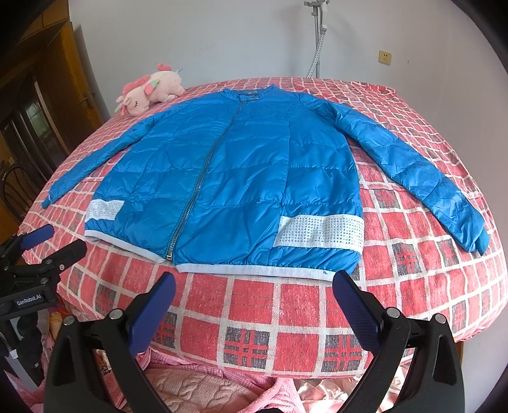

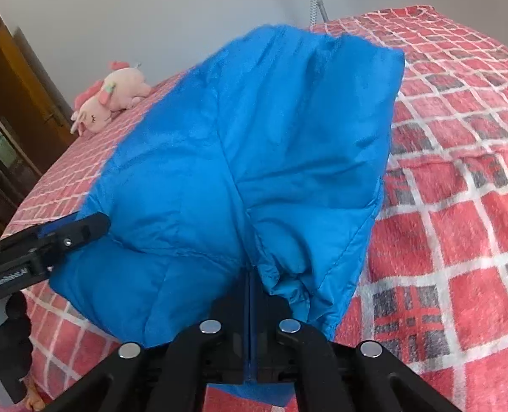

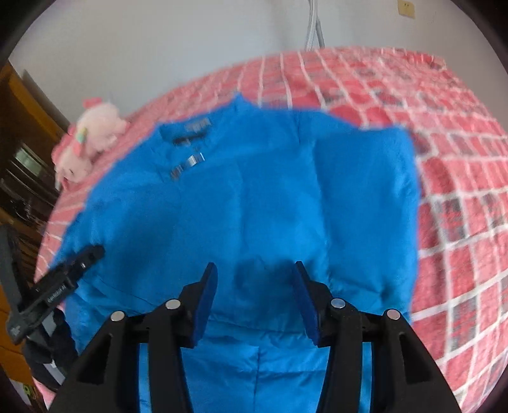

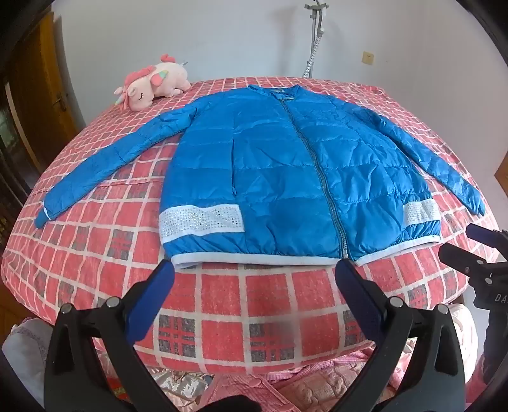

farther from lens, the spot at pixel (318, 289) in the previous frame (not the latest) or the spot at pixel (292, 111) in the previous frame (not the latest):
the spot at pixel (292, 111) in the previous frame (not the latest)
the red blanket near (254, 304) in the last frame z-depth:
19.2 cm
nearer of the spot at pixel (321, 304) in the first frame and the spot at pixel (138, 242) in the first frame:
the spot at pixel (321, 304) in the first frame
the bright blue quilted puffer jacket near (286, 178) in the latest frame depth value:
27.1 cm
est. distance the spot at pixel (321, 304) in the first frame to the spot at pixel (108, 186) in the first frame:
37.6 cm
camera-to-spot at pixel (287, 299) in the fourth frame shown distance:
19.4 cm
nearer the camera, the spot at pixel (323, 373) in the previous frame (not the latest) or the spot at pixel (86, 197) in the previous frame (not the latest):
the spot at pixel (323, 373) in the previous frame (not the latest)
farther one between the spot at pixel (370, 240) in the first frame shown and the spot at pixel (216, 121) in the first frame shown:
the spot at pixel (216, 121) in the first frame shown
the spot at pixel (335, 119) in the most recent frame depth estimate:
40.4 cm
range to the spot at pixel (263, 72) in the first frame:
94.9 cm
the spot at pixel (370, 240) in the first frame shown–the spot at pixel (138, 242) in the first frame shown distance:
28.7 cm
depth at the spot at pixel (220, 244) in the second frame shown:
14.1 cm
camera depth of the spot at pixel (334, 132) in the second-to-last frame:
17.0 cm
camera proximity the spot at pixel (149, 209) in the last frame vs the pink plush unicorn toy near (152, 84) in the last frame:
the spot at pixel (149, 209) in the last frame
